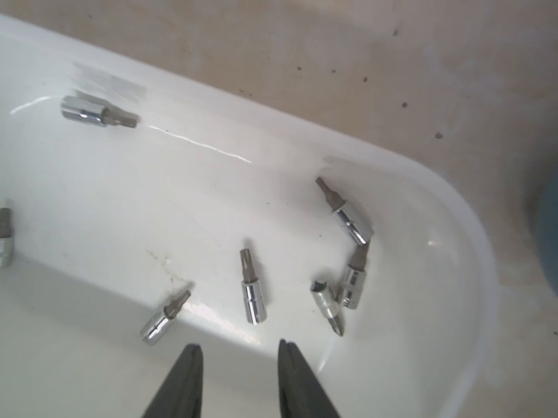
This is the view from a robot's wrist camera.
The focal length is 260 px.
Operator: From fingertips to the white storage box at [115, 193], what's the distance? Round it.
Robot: Approximately 0.11 metres.
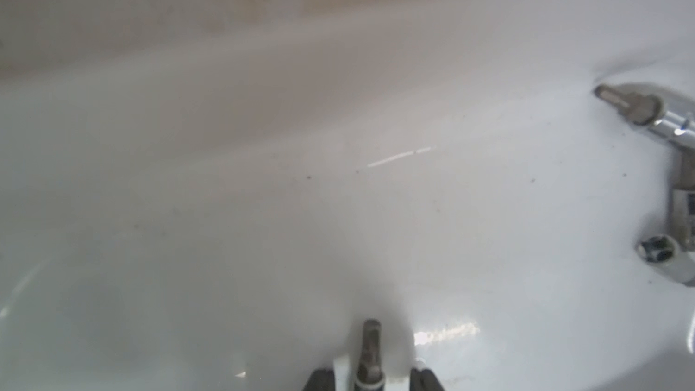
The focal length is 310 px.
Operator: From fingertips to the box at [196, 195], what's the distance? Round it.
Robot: Approximately 0.07 metres.
